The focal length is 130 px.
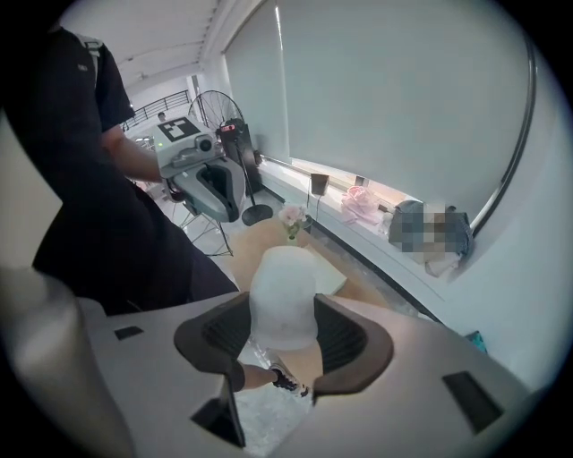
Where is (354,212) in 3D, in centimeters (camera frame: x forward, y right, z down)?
(99.8, 54.7, -12.0)

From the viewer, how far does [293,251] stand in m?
0.100

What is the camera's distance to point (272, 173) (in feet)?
5.769

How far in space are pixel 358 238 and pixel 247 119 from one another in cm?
239.1

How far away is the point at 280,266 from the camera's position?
9.2cm

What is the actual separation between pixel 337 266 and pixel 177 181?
2.315 feet

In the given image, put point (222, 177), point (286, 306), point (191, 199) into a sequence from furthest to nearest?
point (222, 177) > point (191, 199) > point (286, 306)

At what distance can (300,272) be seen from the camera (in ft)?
0.292

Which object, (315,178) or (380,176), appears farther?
(315,178)

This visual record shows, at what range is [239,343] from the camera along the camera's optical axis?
0.072 meters

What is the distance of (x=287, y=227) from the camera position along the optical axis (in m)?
0.597

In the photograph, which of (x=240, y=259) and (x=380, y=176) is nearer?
(x=240, y=259)

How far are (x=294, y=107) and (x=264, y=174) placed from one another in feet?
3.395

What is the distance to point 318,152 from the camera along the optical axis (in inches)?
46.24

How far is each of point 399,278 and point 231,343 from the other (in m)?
1.210

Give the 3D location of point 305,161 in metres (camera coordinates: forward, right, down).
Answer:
(1.357, 0.213, -0.711)

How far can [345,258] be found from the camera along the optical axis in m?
1.201

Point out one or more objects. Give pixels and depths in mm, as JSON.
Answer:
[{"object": "frosted white cotton swab container", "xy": [284, 300], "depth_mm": 80}]
